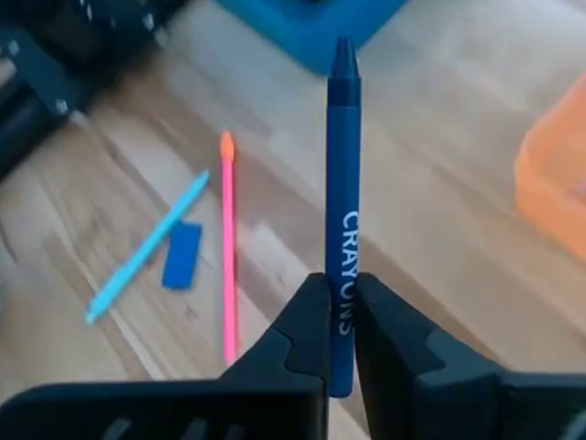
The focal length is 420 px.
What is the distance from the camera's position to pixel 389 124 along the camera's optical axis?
0.310m

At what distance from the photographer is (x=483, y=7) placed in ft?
1.047

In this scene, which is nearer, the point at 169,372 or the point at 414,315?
the point at 414,315

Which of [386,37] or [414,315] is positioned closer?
[414,315]

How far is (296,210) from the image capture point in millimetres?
309

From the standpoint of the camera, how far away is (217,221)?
0.325m

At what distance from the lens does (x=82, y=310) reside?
0.333 meters

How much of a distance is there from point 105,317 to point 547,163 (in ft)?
1.096

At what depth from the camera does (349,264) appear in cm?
9.9

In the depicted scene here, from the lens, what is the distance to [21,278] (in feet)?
1.179

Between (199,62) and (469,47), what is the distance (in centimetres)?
22.8

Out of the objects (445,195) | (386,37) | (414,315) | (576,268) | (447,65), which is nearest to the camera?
(414,315)

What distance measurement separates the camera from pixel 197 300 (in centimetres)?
30.9

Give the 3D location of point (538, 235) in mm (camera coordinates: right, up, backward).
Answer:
(153, -10, -258)

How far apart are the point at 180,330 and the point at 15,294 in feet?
0.528

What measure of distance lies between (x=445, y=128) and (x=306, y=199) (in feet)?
0.366

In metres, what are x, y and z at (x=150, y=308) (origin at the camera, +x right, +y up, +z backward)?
(-0.106, -0.066, -0.317)

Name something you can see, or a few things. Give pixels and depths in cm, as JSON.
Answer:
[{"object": "dark blue crayon", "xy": [338, 180], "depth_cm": 9.4}, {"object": "blue eraser", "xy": [179, 256], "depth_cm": 32.0}, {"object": "light blue stick", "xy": [146, 246], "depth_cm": 32.9}, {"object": "barrel", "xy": [338, 278], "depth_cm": 9.9}, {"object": "pink stick", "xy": [227, 246], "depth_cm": 31.1}]
